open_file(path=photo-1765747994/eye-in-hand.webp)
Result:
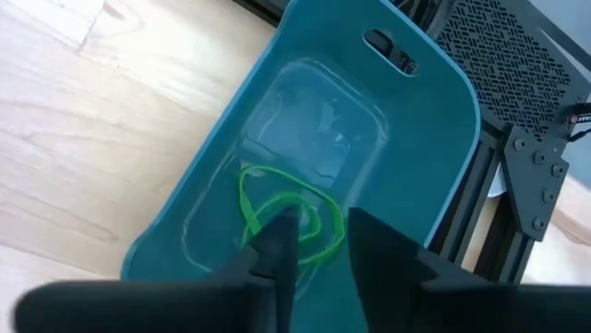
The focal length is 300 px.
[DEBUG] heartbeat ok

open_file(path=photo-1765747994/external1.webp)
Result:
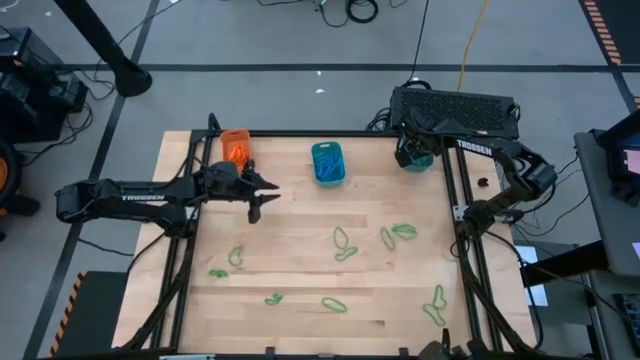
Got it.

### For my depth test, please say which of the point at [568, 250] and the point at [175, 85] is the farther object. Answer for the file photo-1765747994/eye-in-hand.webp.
The point at [568, 250]

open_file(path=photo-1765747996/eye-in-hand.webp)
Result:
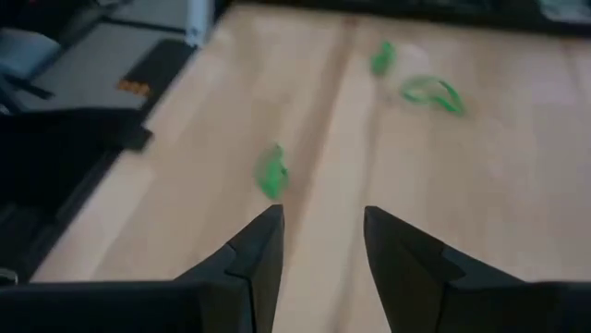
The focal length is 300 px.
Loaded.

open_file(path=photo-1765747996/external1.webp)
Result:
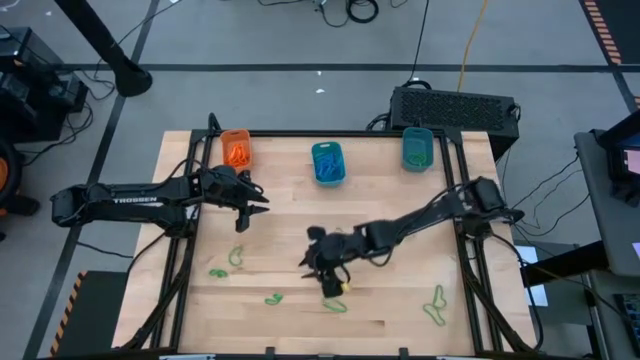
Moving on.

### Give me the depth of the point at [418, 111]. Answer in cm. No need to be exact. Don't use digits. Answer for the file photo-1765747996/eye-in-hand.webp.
Thirty centimetres

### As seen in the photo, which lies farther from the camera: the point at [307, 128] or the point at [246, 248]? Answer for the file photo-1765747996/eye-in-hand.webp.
The point at [307, 128]

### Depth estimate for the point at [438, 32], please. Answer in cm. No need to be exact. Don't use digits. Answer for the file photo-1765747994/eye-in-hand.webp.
Sixteen centimetres

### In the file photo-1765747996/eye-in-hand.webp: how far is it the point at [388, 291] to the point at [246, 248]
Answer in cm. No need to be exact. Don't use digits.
Four centimetres

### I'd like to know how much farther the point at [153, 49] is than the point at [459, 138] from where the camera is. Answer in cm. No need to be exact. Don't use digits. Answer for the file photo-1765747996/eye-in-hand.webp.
One hundred forty-four centimetres

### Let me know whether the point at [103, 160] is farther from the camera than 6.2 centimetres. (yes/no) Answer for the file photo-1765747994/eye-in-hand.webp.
Yes

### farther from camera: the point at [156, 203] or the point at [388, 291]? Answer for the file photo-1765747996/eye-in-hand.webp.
The point at [156, 203]

